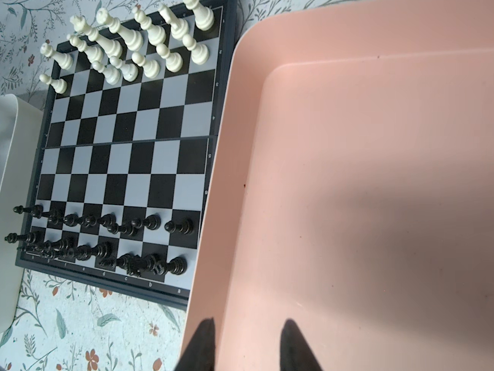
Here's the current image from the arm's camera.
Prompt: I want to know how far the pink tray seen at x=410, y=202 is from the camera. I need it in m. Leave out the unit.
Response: 0.159

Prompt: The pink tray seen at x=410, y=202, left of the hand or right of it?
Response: right

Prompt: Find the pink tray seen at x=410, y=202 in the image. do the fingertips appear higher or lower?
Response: lower

